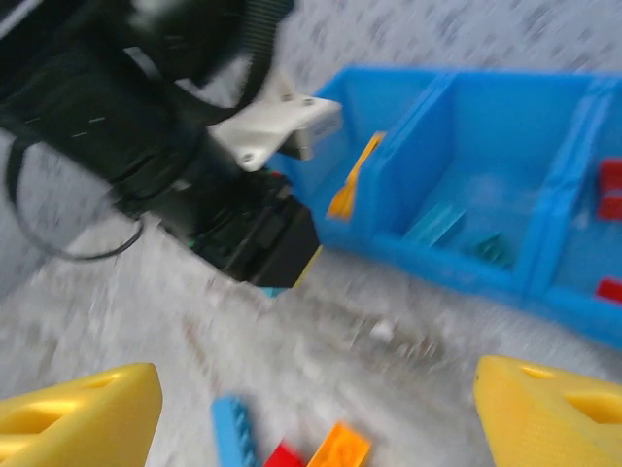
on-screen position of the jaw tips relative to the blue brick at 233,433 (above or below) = above
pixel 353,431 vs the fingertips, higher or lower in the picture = lower
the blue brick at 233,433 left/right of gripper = left
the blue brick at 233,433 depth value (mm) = 300
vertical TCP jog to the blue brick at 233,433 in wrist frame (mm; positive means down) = +199
